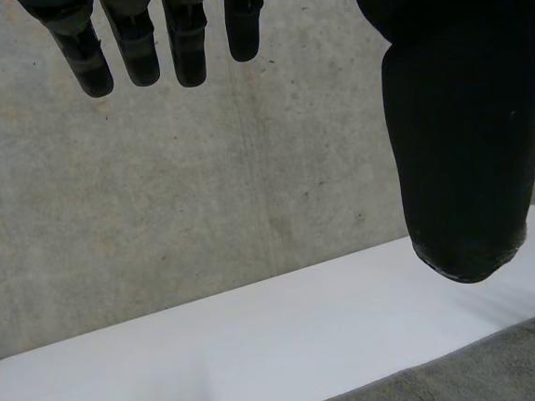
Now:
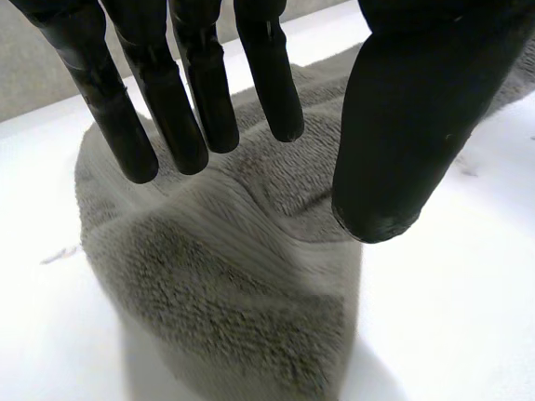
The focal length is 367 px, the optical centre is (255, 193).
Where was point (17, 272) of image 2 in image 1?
out of view
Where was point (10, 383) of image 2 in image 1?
out of view
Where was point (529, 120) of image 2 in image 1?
out of view
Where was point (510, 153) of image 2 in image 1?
out of view
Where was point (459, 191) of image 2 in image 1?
out of view
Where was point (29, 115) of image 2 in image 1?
[75, 344]
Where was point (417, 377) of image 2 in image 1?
out of view
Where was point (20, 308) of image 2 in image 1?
out of view
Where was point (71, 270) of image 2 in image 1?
out of view
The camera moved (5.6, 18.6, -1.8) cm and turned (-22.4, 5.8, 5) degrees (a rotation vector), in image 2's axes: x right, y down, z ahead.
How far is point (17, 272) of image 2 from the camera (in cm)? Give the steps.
Same point in image 1: out of view, so can't triangulate
Depth by eye ≈ 25.6 cm
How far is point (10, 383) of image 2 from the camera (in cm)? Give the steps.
Same point in image 1: out of view, so can't triangulate
Depth by eye ≈ 18.2 cm
